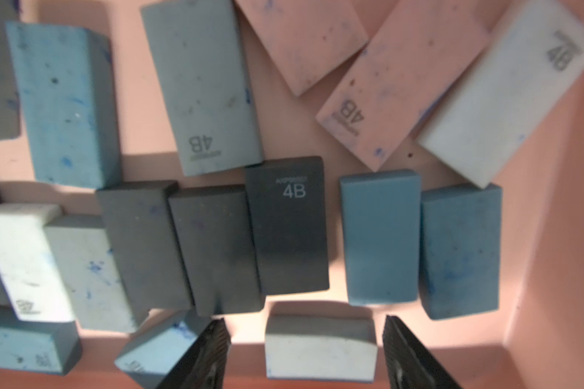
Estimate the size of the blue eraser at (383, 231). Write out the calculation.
True size: about 4.6 cm
Edge pixels: (379, 172), (388, 303)
Apparent size = sqrt((388 - 379)^2 + (303 - 172)^2) = 131 px
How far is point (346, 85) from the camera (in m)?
0.07
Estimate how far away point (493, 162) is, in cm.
7.6
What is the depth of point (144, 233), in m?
0.09
